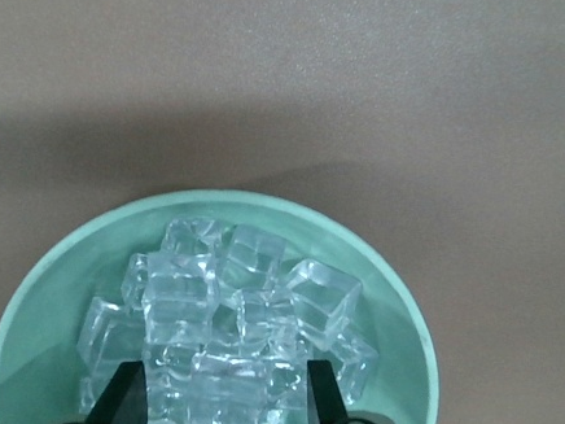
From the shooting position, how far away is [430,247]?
7.87 inches

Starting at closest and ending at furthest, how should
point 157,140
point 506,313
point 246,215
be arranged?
point 246,215
point 157,140
point 506,313

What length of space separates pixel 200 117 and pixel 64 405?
0.113 metres

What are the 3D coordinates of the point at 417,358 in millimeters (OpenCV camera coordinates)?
(41, 45, 155)

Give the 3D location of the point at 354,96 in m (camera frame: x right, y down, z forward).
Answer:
(0.026, -0.042, 0.184)

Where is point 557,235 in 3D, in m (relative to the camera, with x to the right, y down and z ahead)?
(0.109, 0.009, 0.202)

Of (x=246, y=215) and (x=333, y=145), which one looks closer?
(x=246, y=215)

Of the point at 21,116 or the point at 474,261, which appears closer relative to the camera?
the point at 21,116

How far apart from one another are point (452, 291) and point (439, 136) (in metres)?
0.062

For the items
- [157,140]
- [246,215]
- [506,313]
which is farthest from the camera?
[506,313]

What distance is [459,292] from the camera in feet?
0.673

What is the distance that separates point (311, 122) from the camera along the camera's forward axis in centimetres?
18.5

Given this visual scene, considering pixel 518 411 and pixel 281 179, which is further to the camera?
pixel 518 411

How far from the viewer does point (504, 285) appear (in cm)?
20.6

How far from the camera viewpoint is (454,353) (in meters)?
0.212

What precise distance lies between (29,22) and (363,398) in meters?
0.177

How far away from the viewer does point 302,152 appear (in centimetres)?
18.7

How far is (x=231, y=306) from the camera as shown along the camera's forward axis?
0.573 feet

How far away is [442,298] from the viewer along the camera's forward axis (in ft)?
0.674

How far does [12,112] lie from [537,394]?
0.240 metres

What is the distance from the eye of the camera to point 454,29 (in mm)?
181

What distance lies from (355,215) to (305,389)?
0.067m

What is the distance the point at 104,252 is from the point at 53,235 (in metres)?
0.039
